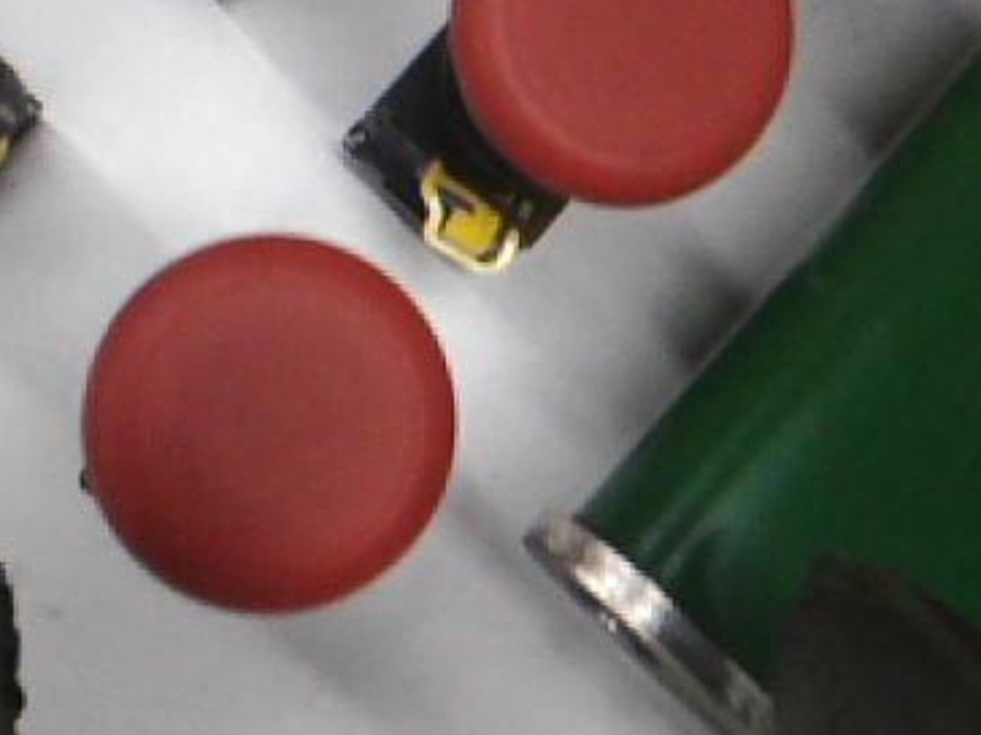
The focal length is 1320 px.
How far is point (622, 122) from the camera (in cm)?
14.0
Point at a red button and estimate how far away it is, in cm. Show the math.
Location: (622, 12)
Opposite edges: (452, 22), (790, 22)
Size in pixels = 790 - 452 = 338 px
Real size ≈ 3.7 cm
Distance = focal length · real size / size in pixels = 1320 · 3.7 / 338 = 14.4 cm
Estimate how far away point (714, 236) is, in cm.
22.1
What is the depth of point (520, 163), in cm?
14.3
